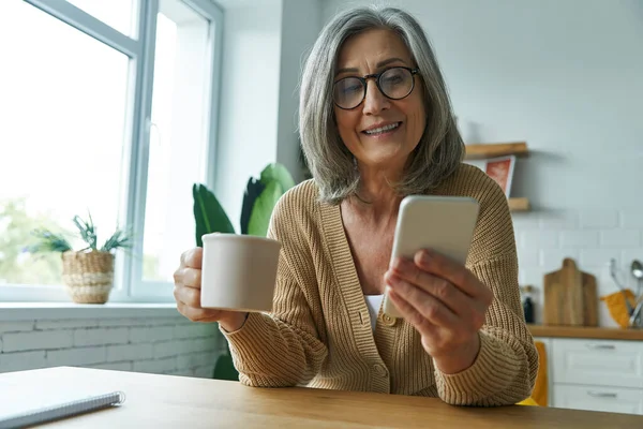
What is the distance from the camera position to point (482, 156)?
149 inches

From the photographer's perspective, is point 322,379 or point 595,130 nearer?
point 322,379

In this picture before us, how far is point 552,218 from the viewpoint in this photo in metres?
3.68

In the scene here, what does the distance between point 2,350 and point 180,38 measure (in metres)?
2.30

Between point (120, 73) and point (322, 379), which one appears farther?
point (120, 73)

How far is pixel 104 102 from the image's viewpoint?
279 centimetres

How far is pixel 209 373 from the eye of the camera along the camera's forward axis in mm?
3170

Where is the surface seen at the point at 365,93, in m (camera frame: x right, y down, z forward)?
(0.10, -0.27, 1.33)

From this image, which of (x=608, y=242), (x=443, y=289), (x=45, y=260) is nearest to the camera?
(x=443, y=289)

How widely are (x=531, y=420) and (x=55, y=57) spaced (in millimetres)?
2372

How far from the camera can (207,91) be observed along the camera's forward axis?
12.1 ft

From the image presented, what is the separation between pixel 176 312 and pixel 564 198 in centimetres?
238

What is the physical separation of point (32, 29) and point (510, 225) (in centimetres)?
203

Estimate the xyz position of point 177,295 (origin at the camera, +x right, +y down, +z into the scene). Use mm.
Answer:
(-228, 128, 959)

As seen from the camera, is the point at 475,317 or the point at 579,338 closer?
the point at 475,317

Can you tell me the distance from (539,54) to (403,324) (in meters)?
3.10

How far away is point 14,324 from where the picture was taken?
189 centimetres

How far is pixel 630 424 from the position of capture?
775 mm

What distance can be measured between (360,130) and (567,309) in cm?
268

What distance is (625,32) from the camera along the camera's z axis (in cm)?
365

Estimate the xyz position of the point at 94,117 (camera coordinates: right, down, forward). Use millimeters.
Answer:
(-1019, -436, 2721)

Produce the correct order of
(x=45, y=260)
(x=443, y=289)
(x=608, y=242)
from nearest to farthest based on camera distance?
(x=443, y=289)
(x=45, y=260)
(x=608, y=242)

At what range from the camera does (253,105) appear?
367 cm
